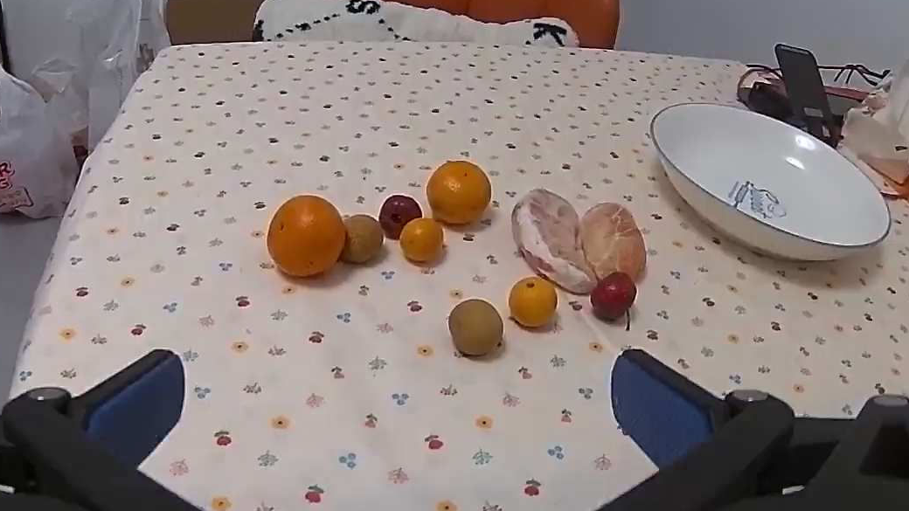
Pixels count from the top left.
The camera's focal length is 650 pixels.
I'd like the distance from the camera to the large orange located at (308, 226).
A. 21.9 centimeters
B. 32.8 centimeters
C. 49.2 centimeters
B

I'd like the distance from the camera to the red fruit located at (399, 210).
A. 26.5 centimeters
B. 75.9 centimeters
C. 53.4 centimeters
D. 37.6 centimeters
D

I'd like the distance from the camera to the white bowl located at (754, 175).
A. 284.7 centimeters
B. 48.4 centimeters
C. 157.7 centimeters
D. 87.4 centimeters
B

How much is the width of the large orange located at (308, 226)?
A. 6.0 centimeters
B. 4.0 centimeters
B

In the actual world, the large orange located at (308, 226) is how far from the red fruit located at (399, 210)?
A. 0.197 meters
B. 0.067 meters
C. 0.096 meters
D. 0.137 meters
B

